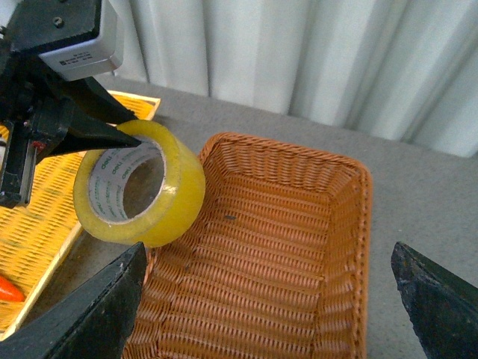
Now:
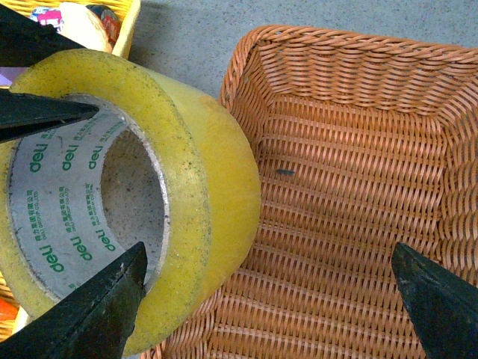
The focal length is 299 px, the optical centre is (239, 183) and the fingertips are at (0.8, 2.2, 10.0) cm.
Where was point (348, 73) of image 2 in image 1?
[273, 163]
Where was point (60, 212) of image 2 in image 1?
[105, 192]
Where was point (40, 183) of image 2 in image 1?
[102, 175]
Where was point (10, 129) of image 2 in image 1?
[106, 139]
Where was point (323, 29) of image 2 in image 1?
[257, 137]
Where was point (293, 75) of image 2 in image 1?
[241, 161]
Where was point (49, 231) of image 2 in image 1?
[100, 198]
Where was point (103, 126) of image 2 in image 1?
[136, 156]
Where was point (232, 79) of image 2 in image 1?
[202, 157]
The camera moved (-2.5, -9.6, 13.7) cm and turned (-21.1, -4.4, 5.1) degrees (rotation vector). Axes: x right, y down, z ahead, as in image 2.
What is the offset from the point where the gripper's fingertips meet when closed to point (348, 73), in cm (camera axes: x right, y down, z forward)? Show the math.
Same point in image 1: (273, 163)
Lens distortion: small
Without the rotation = (273, 163) rotated by (21.1, 4.4, -5.1) degrees = (294, 39)
Shift in x = 294 - 348 = -54 px
Pixels from centre = 294 - 239 = 55 px
Depth = (focal length · move right - pixels from centre · move ahead) / shift = (299 · (-2.5) - 55 · 13.7) / (-54) = (-747.5 - 753.5) / (-54) = -1501 / (-54) = 27.8 cm
Right of the camera = (x - centre x) · depth / focal length = (348 - 239) · 27.8 / 299 = 10.1 cm
Down from the camera = (y - centre y) · depth / focal length = (73 - 183) · 27.8 / 299 = -10.2 cm
From the fingertips = (right, down, depth) - fingertips = (10.1, -10.2, 27.8) - (0.8, 2.2, 10.0) = (9.3, -12.4, 17.8) cm
Would the fingertips close on that exact spot? no
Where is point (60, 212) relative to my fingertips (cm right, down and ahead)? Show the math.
Same point in image 1: (105, 192)
Lens distortion: small
Without the rotation = (105, 192) rotated by (21.1, 4.4, -5.1) degrees = (122, 91)
Shift in y = 91 - 212 = -121 px
Pixels from centre = 91 - 183 = -92 px
Depth = (focal length · move down - pixels from centre · move ahead) / shift = (299 · (-9.6) - (-92) · 13.7) / (-121) = (-2870.4 - (-1260.4)) / (-121) = -1610 / (-121) = 13.3 cm
Right of the camera = (x - centre x) · depth / focal length = (60 - 239) · 13.3 / 299 = -8.0 cm
Down from the camera = (y - centre y) · depth / focal length = (212 - 183) · 13.3 / 299 = 1.3 cm
From the fingertips = (right, down, depth) - fingertips = (-8.0, 1.3, 13.3) - (0.8, 2.2, 10.0) = (-8.8, -0.9, 3.3) cm
Would the fingertips close on that exact spot? no
